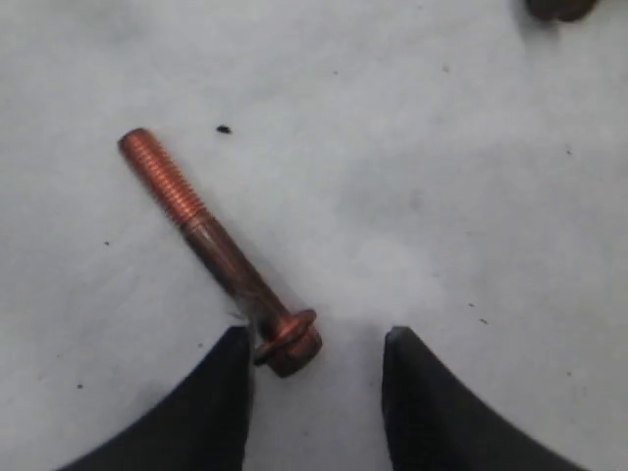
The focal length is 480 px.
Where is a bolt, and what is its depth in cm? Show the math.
Pixel: (211, 244)
Endpoints: (159, 142), (303, 366)
Size in the image = √((303 − 159)² + (366 − 142)²) = 266 px
Real size ≈ 7.1 cm
Distance = focal length × real size ÷ size in the image = 480 × 7.1 ÷ 266 = 12.8 cm
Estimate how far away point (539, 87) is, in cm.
13.3
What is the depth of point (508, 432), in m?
0.072
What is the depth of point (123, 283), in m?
0.133
